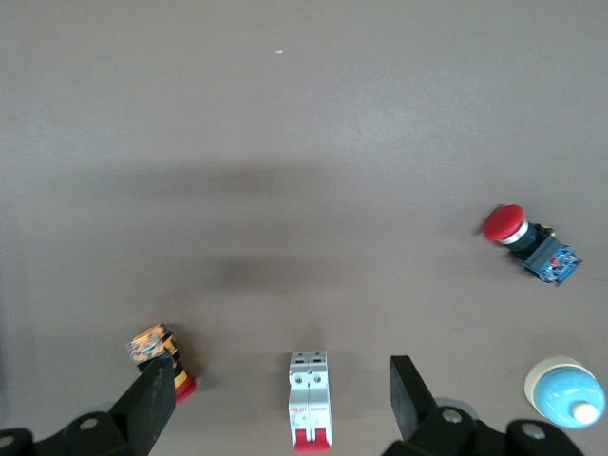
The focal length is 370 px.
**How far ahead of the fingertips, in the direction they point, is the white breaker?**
The gripper's remaining advance to be level with the white breaker is 0.165 meters.

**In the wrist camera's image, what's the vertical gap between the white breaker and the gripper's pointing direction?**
Measured in the wrist cam image, the white breaker's vertical distance from the end effector's aim line is 0.100 meters down.

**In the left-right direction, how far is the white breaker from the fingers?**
To be in line with the white breaker, the fingertips should slide 0.015 meters right.

